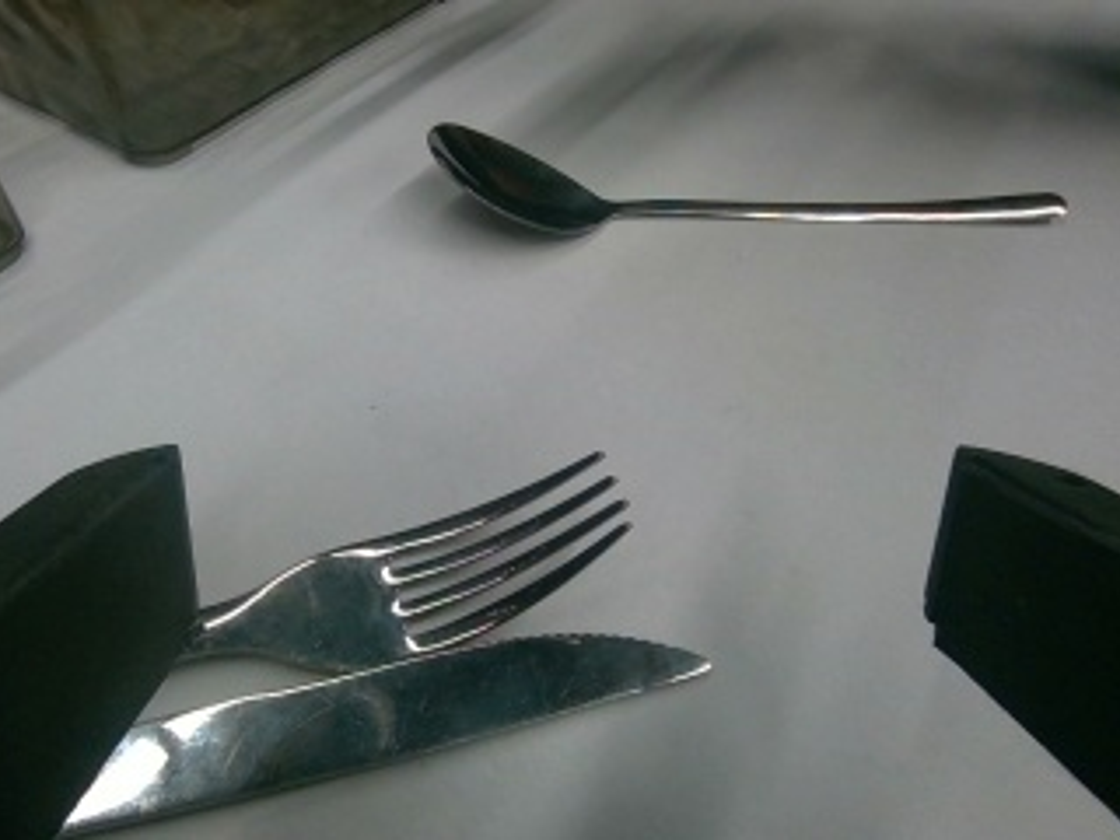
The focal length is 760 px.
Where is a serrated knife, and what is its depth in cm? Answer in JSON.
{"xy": [246, 747], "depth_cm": 11.7}
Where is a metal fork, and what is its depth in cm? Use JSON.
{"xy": [362, 607], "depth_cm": 13.3}
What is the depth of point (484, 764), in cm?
12.0
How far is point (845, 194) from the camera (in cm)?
22.7
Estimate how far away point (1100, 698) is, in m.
0.065
